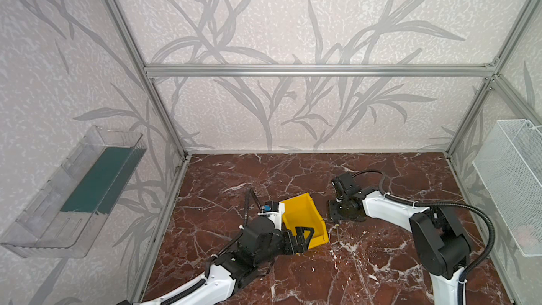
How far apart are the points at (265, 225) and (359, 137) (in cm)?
72.5
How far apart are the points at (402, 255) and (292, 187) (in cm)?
47.2
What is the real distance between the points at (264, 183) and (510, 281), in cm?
92.0
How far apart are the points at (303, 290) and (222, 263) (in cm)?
34.8
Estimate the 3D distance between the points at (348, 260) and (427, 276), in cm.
25.0
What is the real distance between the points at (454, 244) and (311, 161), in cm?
73.2
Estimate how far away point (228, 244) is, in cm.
66.2
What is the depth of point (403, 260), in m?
0.929
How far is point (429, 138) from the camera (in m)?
1.244
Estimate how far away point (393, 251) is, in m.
0.947
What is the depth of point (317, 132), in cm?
120.7
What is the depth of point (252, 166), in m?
1.191
